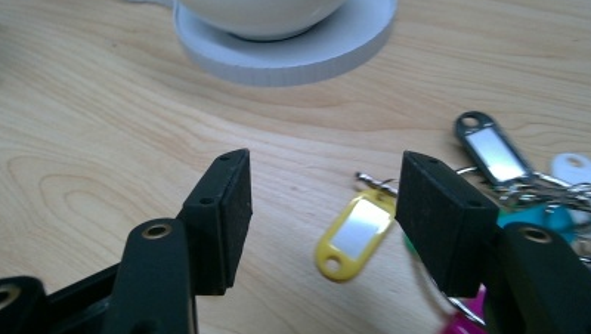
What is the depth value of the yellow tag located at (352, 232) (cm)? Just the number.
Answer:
14.8
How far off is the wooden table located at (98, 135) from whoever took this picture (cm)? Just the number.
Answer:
19.5
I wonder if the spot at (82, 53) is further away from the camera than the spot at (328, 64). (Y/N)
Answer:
Y
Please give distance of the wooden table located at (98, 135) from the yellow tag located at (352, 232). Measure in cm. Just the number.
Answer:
16.1
